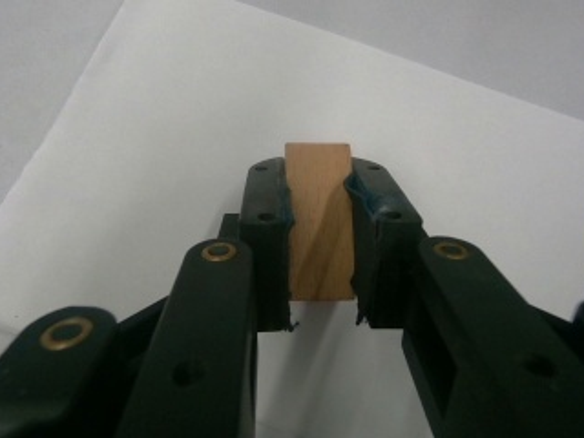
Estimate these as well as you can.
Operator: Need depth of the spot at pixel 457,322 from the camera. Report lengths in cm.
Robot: 6 cm
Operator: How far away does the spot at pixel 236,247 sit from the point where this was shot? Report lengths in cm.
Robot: 8 cm
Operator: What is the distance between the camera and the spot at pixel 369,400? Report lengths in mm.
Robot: 104 mm
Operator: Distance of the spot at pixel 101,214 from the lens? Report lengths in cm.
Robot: 11 cm
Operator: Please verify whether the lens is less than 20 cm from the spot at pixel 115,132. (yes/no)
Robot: yes
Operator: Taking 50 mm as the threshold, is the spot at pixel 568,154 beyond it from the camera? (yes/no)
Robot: yes
